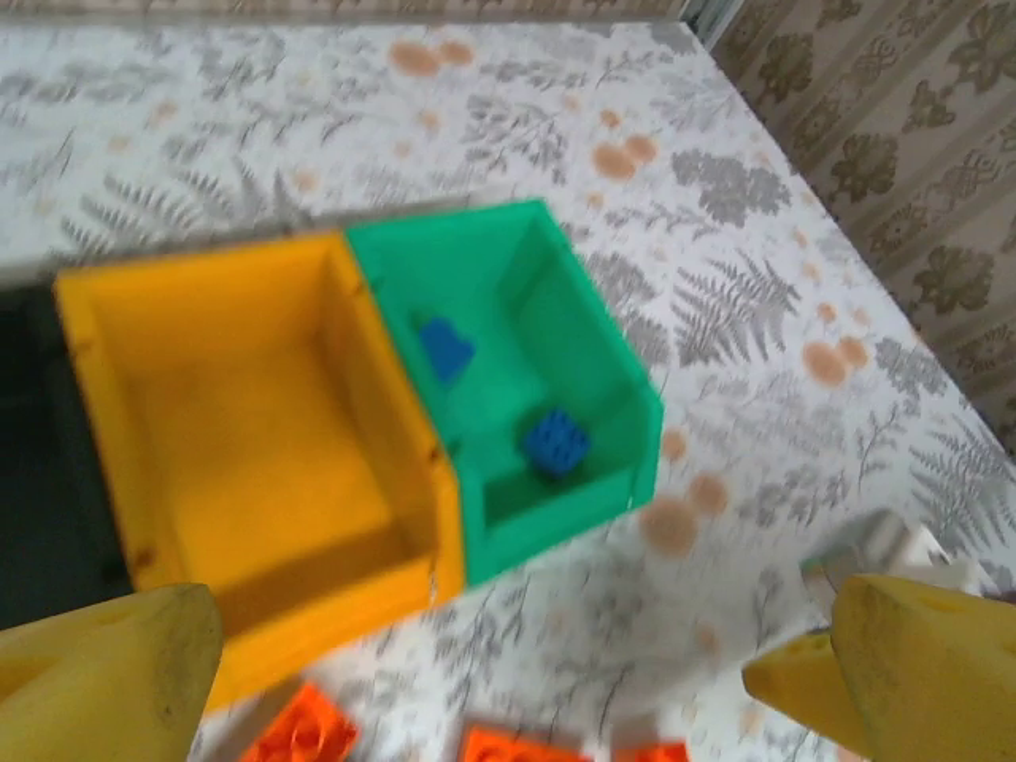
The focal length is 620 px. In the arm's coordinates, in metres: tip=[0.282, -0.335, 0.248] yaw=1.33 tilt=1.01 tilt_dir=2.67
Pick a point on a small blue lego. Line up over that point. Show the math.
Small blue lego: pixel (556, 445)
Going straight down, the gripper lands at: (348, 691)
Gap right in the picture ≈ 0.099 m
Gap up in the picture ≈ 0.127 m
Picture right, in the arm's axes = (cos(yaw), sin(yaw)) = (cos(1.33), sin(1.33)) = (0.238, 0.971)
Picture up, in the arm's axes = (-sin(yaw), cos(yaw)) = (-0.971, 0.238)
Move = gap right × picture right + gap up × picture up = 0.099 × (0.238, 0.971) + 0.127 × (-0.971, 0.238) = (-0.100, 0.126) m
New position = tip + move = (0.282, -0.335) + (-0.100, 0.126) = (0.182, -0.209) m
Length of the move = √((-0.100)² + 0.126²) = 0.161 m
Already lined up (within 0.02 m)? 0.161 ≥ 0.02, so no
